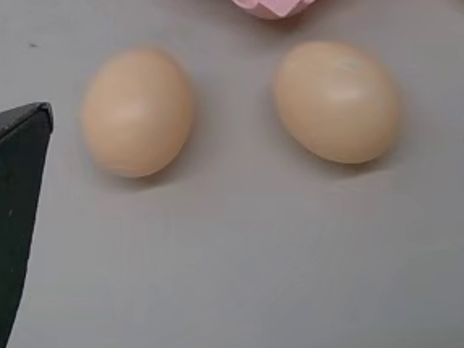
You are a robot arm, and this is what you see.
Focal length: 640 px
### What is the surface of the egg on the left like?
It looks smooth and plain, with a soft shine.

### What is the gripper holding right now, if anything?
Nothing that can be seen.

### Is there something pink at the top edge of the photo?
Yes, there is.

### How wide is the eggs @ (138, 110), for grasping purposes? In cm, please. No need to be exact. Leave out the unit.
4

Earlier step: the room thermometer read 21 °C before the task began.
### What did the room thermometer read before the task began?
It read 21 °C.

